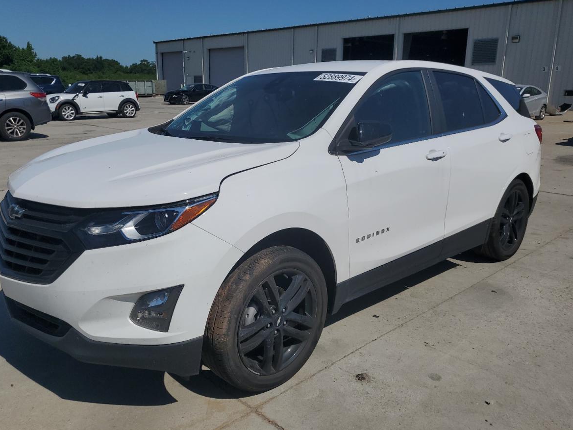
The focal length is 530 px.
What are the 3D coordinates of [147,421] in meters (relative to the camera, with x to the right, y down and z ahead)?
(-0.71, 1.05, 2.69)

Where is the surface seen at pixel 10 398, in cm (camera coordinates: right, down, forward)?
(-150, 100, 287)

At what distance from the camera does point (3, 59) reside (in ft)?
190

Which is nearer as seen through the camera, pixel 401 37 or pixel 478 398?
pixel 478 398

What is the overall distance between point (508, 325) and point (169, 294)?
8.35 feet

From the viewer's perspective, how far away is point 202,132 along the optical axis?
366 cm

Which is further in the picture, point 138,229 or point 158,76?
point 158,76

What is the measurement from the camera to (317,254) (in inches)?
122

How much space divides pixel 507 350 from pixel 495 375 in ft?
1.15

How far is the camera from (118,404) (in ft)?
9.29

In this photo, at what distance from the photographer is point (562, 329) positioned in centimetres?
371

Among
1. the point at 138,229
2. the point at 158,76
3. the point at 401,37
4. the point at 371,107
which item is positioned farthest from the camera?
the point at 158,76

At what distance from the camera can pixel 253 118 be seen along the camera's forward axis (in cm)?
360

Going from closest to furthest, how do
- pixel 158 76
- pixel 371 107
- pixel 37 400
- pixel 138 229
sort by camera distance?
pixel 138 229 < pixel 37 400 < pixel 371 107 < pixel 158 76

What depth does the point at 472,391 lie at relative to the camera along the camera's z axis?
297 centimetres

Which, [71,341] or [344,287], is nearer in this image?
[71,341]

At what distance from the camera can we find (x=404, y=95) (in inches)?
148

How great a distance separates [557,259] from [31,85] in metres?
13.4

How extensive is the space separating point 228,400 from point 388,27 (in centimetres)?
3386

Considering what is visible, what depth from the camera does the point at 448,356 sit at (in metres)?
3.34

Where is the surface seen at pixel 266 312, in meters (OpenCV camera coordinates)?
(-0.11, 0.50, 2.76)

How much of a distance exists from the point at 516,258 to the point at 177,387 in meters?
3.62

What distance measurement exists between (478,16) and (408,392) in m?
31.1
